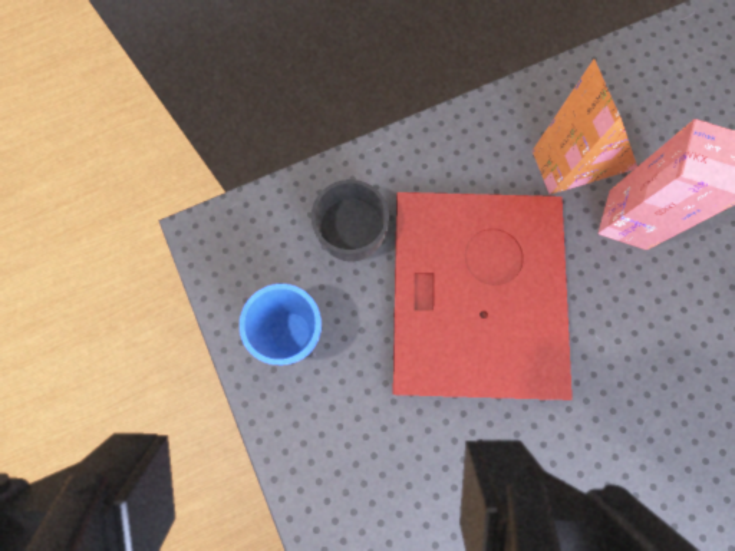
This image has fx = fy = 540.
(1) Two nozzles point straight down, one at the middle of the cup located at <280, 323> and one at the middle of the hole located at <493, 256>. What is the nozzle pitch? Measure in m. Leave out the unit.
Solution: 0.177
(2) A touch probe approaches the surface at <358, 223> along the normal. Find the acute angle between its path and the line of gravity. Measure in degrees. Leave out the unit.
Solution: 0
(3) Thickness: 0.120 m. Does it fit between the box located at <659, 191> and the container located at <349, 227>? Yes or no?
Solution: Yes
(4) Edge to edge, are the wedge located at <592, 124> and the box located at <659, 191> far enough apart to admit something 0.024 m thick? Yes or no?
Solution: No
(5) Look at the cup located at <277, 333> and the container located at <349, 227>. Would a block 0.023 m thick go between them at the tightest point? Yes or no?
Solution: Yes
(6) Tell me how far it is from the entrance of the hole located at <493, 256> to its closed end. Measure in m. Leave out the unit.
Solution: 0.004
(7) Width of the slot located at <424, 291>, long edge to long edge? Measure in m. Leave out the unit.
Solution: 0.016
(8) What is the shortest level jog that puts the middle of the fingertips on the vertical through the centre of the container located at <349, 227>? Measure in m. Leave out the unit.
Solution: 0.155
